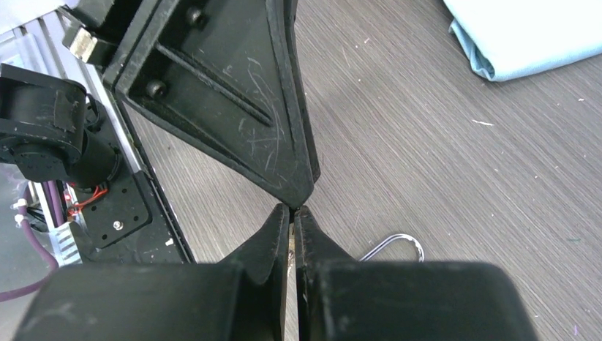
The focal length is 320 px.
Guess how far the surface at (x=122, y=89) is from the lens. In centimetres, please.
Approx. 10.9 centimetres
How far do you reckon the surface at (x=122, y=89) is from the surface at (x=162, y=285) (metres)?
Approx. 0.100 metres
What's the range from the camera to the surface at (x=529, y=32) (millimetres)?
Approx. 381 millimetres
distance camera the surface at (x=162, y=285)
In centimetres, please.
Approx. 3.2 centimetres
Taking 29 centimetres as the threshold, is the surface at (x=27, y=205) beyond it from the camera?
Yes
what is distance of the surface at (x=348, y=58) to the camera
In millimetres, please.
Approx. 431 millimetres
